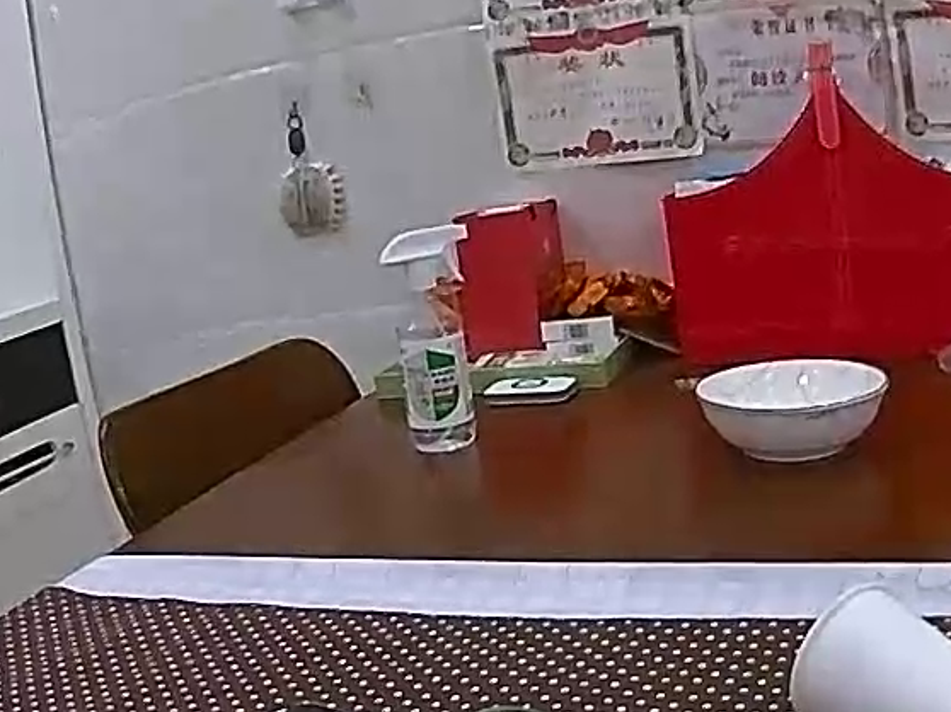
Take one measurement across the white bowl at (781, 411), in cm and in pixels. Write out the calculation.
Physical size: about 12.9 cm
Edge pixels: (703, 411), (878, 411)
Apparent size = 878 - 703 = 175 px
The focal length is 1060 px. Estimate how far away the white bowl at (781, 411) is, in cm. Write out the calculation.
Depth = focal length * physical size / apparent size = 1060 * 12.9 / 175 = 78.1 cm
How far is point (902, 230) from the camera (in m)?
0.975
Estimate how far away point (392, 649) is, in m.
0.548
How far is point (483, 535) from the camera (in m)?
0.691
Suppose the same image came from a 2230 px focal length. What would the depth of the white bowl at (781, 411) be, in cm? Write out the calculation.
Depth = focal length * physical size / apparent size = 2230 * 12.9 / 175 = 164.4 cm
